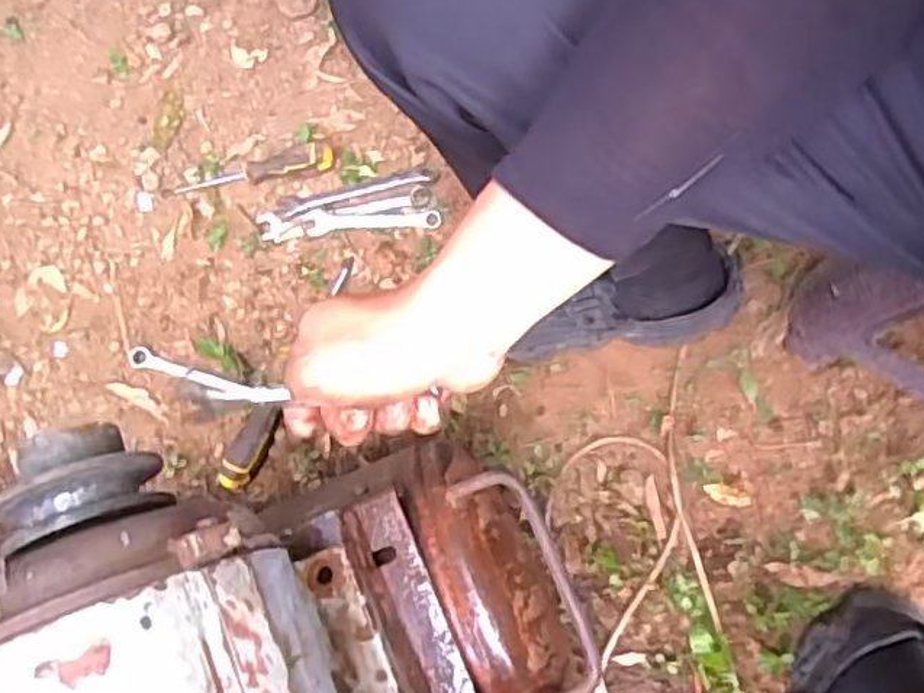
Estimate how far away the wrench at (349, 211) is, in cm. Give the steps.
Edge pixels: (256, 217), (435, 200)
True size across the line of sight ≈ 19.1 cm
Size in the image = √((435 − 256)² + (217 − 200)²) = 180 px
Focal length ≈ 820 px
Depth = focal length × true size ÷ size in the image = 820 × 19.1 ÷ 180 = 87.0 cm
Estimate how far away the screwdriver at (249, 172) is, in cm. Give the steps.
Edge pixels: (162, 191), (335, 157)
True size across the line of sight ≈ 19.0 cm
Size in the image = √((335 − 162)² + (191 − 157)²) = 176 px
Depth = focal length × true size ÷ size in the image = 820 × 19.0 ÷ 176 = 88.5 cm
